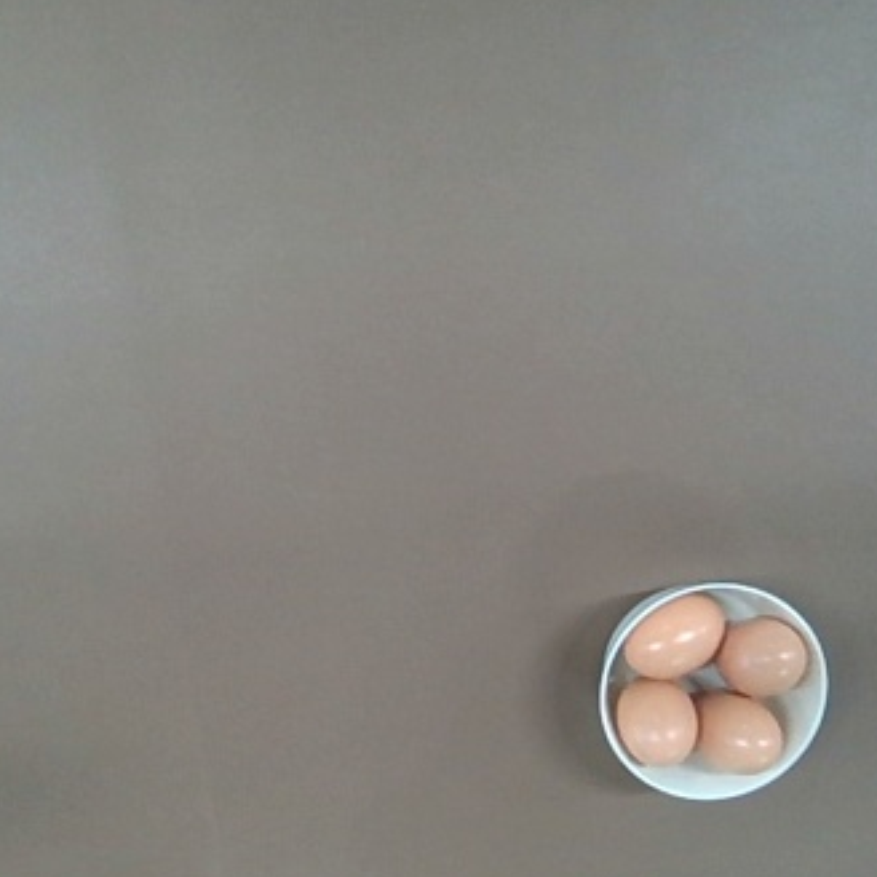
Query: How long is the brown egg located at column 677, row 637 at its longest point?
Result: 57 mm.
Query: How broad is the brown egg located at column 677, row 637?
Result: 35 mm.
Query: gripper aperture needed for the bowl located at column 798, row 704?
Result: 117 mm.
